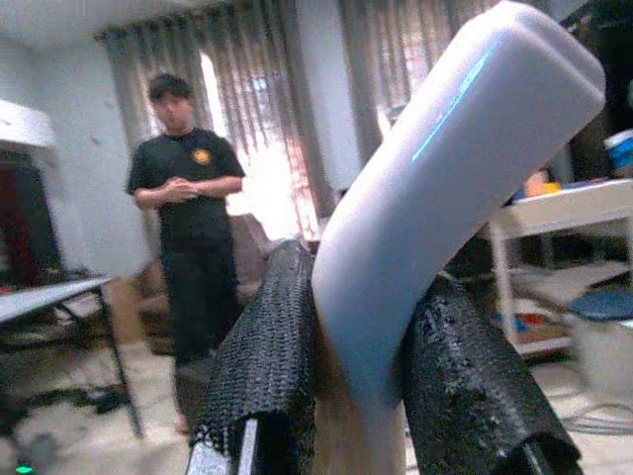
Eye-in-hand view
How far is the point at (417,432) from me, looking through this camera?

67 millimetres

Judging from the image, how far is the point at (330,289) from the point at (538,110)?

47 millimetres

How far does the camera sit from the point at (289,297)?

75 millimetres

The point at (519,154) from the point at (417,432), distance?

50 millimetres

Estimate the camera's range to the point at (330,289).

75 millimetres

What is the depth value of the point at (538,110)?

66 millimetres

